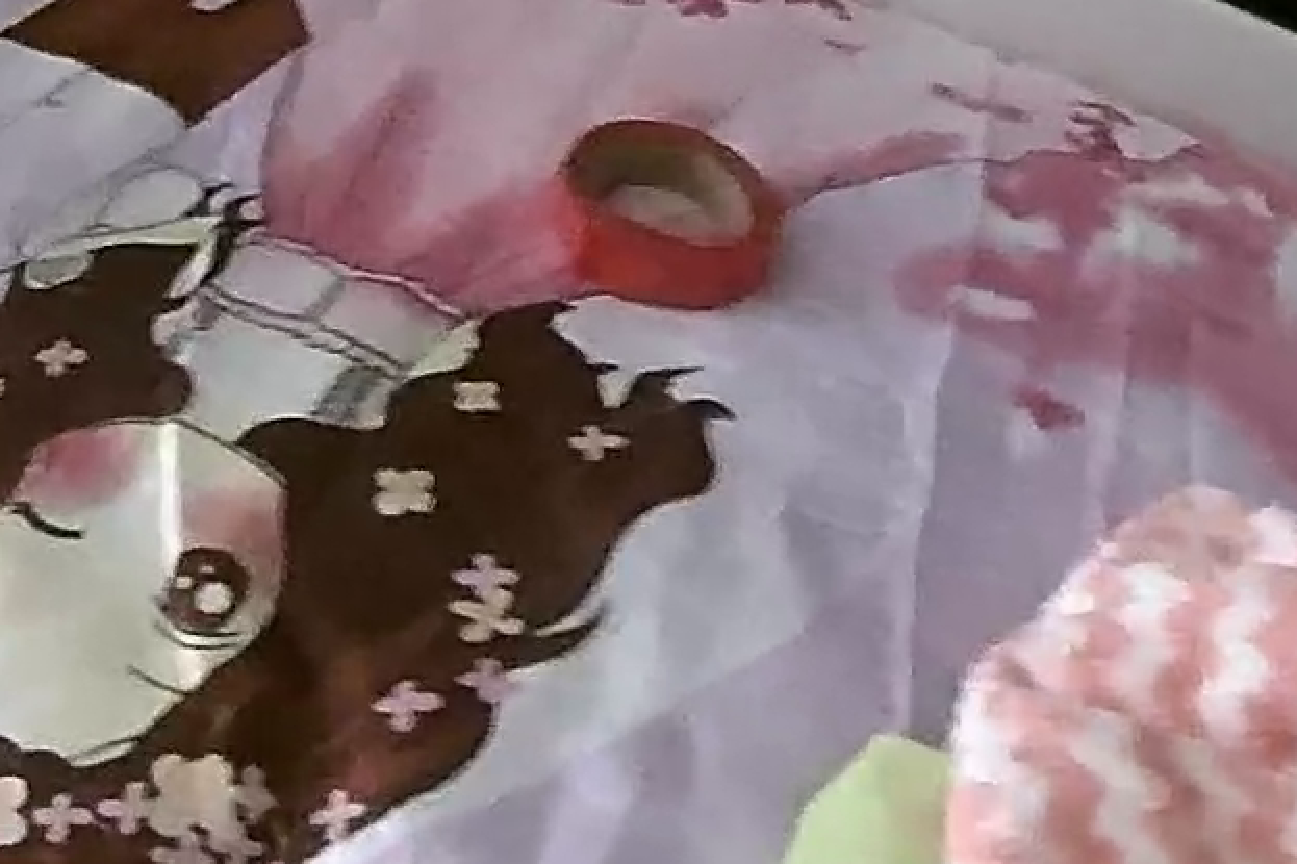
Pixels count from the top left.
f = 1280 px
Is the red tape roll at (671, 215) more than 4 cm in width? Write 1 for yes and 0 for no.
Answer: 1
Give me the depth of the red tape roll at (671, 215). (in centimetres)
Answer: About 31.6 cm
